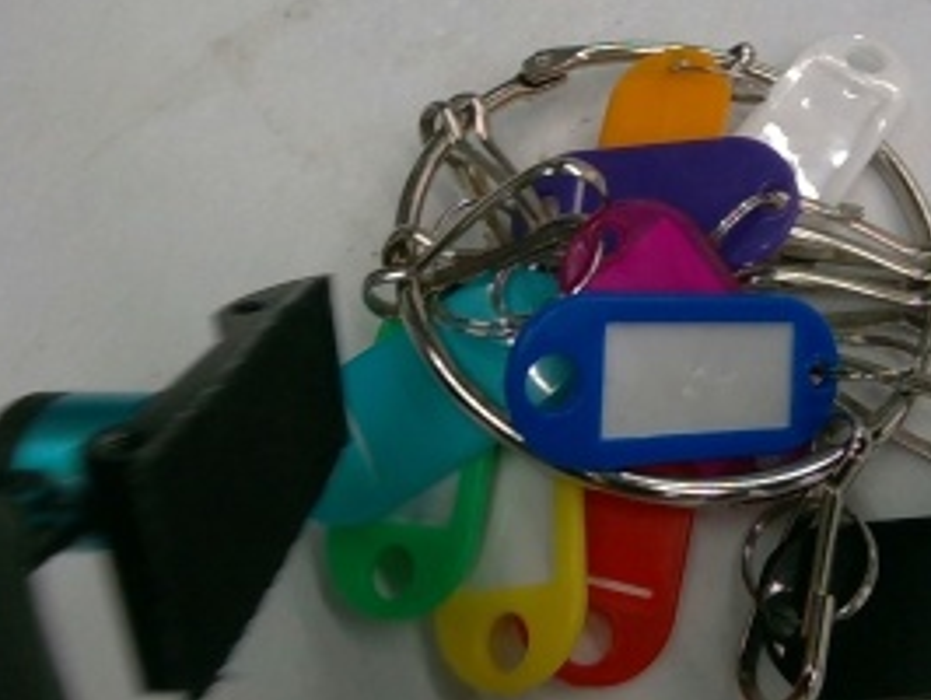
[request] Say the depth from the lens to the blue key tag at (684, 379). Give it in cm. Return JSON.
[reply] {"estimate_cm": 9.7}
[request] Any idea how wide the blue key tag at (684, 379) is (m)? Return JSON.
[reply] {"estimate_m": 0.021}
